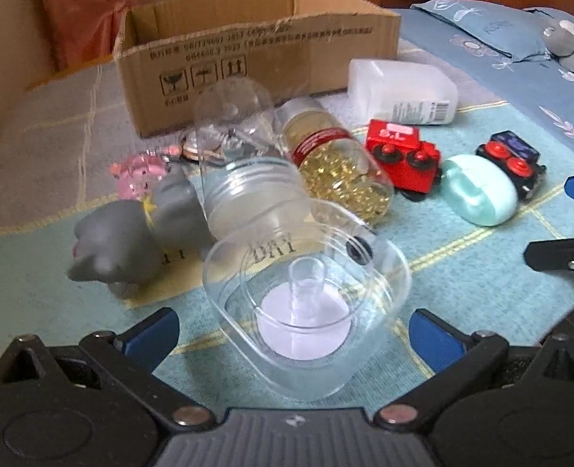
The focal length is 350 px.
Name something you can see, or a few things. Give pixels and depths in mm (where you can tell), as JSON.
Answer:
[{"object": "clear jar", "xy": [247, 174]}, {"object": "grey toy", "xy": [119, 241], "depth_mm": 152}, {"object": "small pink toy", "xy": [138, 170], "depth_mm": 206}, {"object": "clear square lid", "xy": [309, 313]}, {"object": "open cardboard box", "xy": [251, 47], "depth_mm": 247}]

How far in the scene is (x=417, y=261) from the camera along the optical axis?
0.19m

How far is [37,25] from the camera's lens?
0.56 m

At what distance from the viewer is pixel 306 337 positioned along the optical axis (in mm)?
160

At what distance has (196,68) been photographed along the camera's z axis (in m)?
0.24

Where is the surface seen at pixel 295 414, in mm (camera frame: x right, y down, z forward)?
(1, 34, 61)

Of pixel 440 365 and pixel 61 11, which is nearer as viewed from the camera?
pixel 440 365

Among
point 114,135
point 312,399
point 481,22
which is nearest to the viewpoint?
point 312,399

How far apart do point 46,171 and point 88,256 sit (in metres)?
0.16

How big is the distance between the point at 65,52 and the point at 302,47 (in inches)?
29.61

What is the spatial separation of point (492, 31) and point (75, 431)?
1.14m

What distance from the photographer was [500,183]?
0.20 m

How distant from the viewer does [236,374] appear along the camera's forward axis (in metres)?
0.15

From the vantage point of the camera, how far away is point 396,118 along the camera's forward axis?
268mm

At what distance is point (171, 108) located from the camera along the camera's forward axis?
25.6 cm

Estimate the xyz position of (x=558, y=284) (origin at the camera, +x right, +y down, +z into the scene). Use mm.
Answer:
(166, 32, 168)

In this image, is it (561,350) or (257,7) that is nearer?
(561,350)

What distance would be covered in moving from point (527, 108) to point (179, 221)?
0.71 metres
